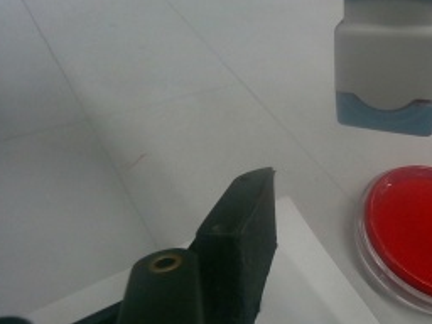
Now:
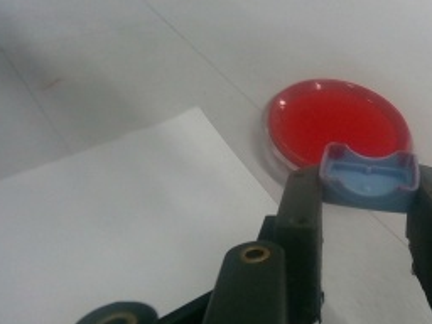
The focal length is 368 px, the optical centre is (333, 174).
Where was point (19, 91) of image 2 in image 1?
[105, 171]
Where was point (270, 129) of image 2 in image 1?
[371, 232]
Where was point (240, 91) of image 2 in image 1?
[326, 173]
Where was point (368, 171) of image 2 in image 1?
moved
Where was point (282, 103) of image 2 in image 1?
[379, 198]
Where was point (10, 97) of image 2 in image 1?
[97, 177]
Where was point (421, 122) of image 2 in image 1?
out of view
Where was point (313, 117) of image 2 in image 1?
[412, 215]
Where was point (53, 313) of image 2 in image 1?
out of view
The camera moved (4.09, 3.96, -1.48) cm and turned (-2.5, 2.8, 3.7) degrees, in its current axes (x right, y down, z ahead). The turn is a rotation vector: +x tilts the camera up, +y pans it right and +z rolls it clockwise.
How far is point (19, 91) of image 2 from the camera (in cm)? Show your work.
Match in image 1: (105, 171)
Lens distortion: small
With the camera's turn undone = (105, 171) rotated by (2.5, -2.8, -3.7) degrees = (79, 170)
Disparity in y = 170 - 91 = 79 px
Pixels from centre = 170 - 174 = -4 px
Depth = (focal length · move down - pixels from centre · move ahead) / disparity = (368 · 3.96 - (-4) · (-1.48)) / 79 = (1457.28 - 5.92) / 79 = 1451.36 / 79 = 18.4 cm
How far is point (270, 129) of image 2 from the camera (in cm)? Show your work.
Match in image 1: (371, 232)
Lens distortion: small
With the camera's turn undone = (371, 232) rotated by (2.5, -2.8, -3.7) degrees = (356, 213)
Disparity in x = 356 - 270 = 86 px
Pixels from centre = 356 - 333 = 23 px
Depth = (focal length · move right - pixels from centre · move ahead) / disparity = (368 · 4.09 - 23 · (-1.48)) / 86 = (1505.12 - (-34.04)) / 86 = 1539.16 / 86 = 17.9 cm
